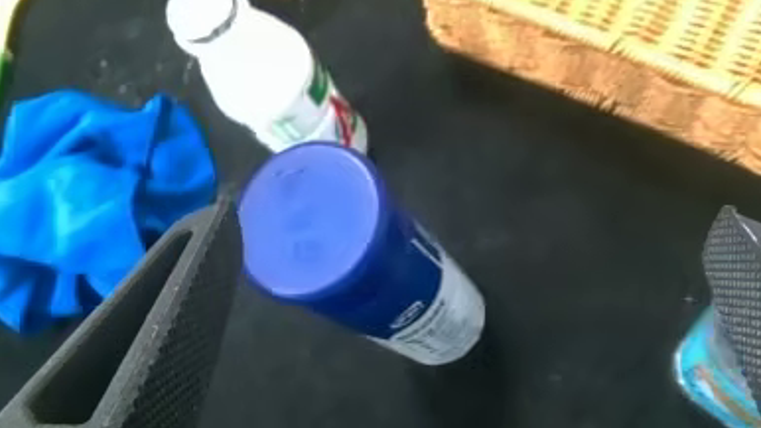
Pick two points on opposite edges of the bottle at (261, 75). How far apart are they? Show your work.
Real size ≈ 4.9 cm
Endpoints: (220, 106), (306, 43)
Apparent size = √((306 - 220)² + (106 - 43)²) = 107 px
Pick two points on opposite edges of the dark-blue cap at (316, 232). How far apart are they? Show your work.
Real size ≈ 4.6 cm
Endpoints: (306, 145), (324, 298)
Apparent size = √((324 - 306)² + (298 - 145)²) = 154 px
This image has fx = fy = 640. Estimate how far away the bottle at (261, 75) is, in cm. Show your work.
Depth = focal length × real size / apparent size = 640 × 4.9 / 107 = 29.3 cm
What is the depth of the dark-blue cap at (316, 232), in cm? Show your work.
Depth = focal length × real size / apparent size = 640 × 4.6 / 154 = 19.1 cm
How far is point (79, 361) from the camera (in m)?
0.087
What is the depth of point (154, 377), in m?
0.089
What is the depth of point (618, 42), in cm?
28.7
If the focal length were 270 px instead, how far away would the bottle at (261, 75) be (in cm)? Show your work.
Depth = focal length × real size / apparent size = 270 × 4.9 / 107 = 12.4 cm
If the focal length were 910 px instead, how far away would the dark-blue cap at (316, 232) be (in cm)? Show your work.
Depth = focal length × real size / apparent size = 910 × 4.6 / 154 = 27.2 cm
